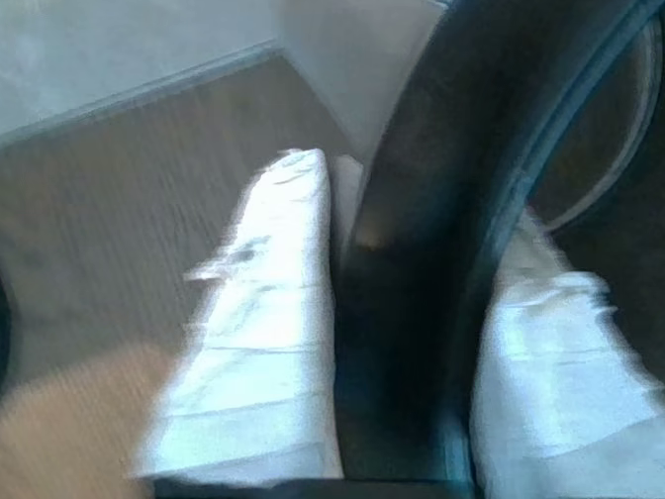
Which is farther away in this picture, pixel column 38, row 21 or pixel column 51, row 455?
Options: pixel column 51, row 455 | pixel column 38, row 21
pixel column 51, row 455
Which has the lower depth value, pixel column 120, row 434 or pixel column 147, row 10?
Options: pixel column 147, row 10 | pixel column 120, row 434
pixel column 147, row 10
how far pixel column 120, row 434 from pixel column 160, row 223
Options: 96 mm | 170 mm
170 mm
